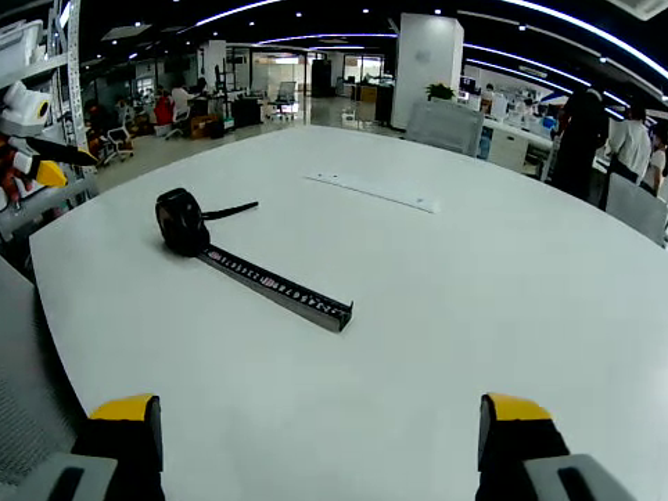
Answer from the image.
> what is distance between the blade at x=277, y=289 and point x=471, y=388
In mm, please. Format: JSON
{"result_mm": 226}
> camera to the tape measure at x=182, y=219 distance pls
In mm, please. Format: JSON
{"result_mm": 351}
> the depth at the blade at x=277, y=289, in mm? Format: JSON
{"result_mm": 316}
